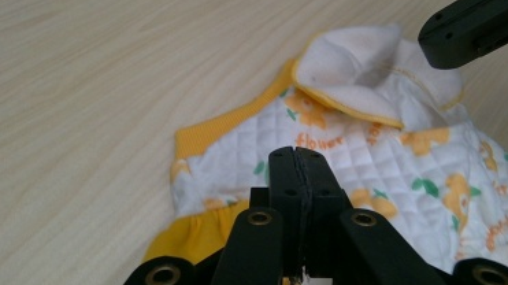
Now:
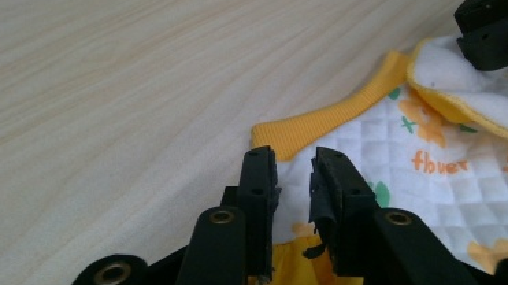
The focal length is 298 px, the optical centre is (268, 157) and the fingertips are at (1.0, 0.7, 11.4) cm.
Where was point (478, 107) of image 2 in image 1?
[337, 97]
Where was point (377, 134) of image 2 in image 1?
[268, 125]
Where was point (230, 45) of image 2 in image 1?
[158, 69]
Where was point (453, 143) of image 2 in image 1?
[333, 124]
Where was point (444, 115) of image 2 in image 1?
[322, 104]
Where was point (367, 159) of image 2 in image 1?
[260, 145]
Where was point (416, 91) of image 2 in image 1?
[299, 88]
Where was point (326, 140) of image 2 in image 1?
[229, 135]
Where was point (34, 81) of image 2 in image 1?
out of view
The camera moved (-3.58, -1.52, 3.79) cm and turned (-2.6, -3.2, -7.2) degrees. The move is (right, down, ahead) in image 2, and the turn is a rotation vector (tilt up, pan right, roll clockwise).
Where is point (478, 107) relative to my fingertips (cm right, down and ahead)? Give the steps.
Match in image 1: (337, 97)
Lens distortion: small
With the camera's turn undone = (337, 97) rotated by (2.6, 3.2, 7.2) degrees = (364, 92)
Disparity in x = 364 - 478 = -114 px
Pixels from centre = 364 - 268 = 96 px
Depth = (focal length * move right - pixels from centre * move ahead) / disparity = (298 * (-3.58) - 96 * 3.79) / (-114) = (-1066.84 - 363.84) / (-114) = -1430.68 / (-114) = 12.5 cm
Right of the camera = (x - centre x) * depth / focal length = (478 - 268) * 12.5 / 298 = 8.8 cm
Down from the camera = (y - centre y) * depth / focal length = (107 - 157) * 12.5 / 298 = -2.1 cm
Offset = (right, down, depth) - fingertips = (8.8, -2.1, 12.5) - (1.0, 0.7, 11.4) = (7.8, -2.8, 1.1) cm
Is that point where the fingertips would close? no
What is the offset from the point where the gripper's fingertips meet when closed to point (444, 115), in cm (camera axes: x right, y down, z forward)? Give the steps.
Match in image 1: (322, 104)
Lens distortion: small
With the camera's turn undone = (322, 104) rotated by (2.6, 3.2, 7.2) degrees = (347, 98)
Disparity in x = 347 - 444 = -97 px
Pixels from centre = 347 - 268 = 79 px
Depth = (focal length * move right - pixels from centre * move ahead) / disparity = (298 * (-3.58) - 79 * 3.79) / (-97) = (-1066.84 - 299.41) / (-97) = -1366.25 / (-97) = 14.1 cm
Right of the camera = (x - centre x) * depth / focal length = (444 - 268) * 14.1 / 298 = 8.3 cm
Down from the camera = (y - centre y) * depth / focal length = (115 - 157) * 14.1 / 298 = -2.0 cm
Offset = (right, down, depth) - fingertips = (8.3, -2.0, 14.1) - (1.0, 0.7, 11.4) = (7.3, -2.7, 2.7) cm
Is that point where the fingertips would close? no
